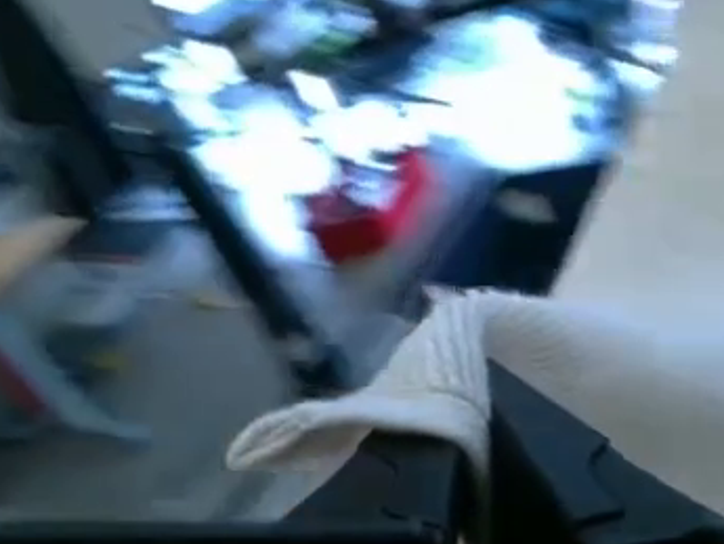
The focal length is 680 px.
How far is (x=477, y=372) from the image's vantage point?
100 millimetres

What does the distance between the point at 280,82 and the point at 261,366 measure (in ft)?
4.195

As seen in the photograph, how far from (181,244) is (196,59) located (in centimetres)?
103.9

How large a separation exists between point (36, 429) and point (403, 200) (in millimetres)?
1881

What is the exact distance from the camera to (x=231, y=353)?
2756 mm

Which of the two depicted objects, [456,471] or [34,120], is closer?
[456,471]

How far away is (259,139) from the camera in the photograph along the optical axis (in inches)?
129.74

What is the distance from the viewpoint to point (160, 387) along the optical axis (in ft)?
9.128

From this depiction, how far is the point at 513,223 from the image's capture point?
0.868m

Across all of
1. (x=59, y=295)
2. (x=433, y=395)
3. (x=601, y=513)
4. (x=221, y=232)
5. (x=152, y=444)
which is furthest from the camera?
(x=59, y=295)

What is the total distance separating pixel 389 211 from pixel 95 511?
1.636 metres

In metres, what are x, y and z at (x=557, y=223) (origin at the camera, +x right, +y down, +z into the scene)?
(0.244, -0.060, 0.840)

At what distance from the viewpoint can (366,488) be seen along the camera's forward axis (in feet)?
0.217

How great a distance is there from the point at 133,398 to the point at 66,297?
838mm

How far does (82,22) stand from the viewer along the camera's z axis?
344.2 cm

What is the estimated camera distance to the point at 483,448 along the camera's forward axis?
8.5cm

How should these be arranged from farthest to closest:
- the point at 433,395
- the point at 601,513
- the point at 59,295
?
the point at 59,295, the point at 433,395, the point at 601,513

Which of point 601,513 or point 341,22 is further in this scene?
point 341,22

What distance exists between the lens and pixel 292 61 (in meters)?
2.978

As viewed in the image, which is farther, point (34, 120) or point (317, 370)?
point (34, 120)

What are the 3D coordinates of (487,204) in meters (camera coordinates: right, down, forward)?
(0.158, -0.084, 0.845)

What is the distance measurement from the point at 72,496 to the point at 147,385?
1.861ft

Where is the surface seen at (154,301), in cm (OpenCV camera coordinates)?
(-106.5, 15.3, 354.6)
